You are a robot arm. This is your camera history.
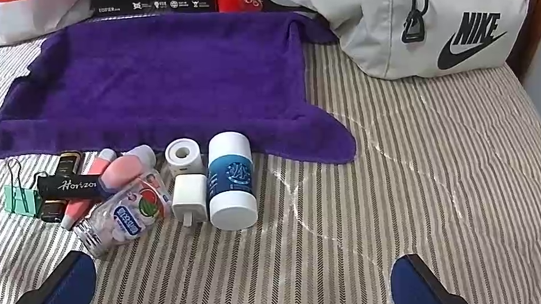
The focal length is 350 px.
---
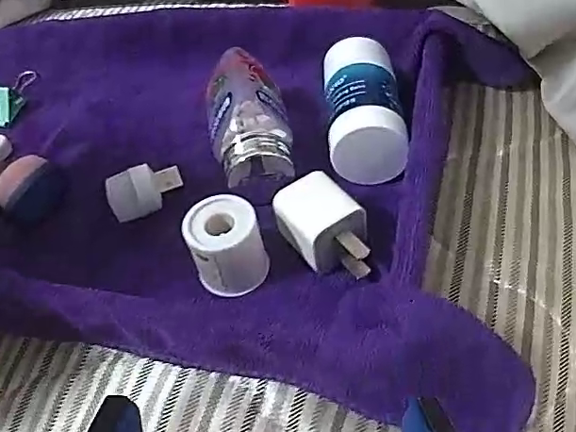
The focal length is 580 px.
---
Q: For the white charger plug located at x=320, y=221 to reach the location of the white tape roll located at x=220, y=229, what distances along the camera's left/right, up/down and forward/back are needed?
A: Left by 39mm / down by 3mm / forward by 11mm.
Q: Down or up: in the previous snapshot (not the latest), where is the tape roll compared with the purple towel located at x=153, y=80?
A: Down.
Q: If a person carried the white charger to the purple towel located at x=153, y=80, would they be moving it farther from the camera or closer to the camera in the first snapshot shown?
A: Farther.
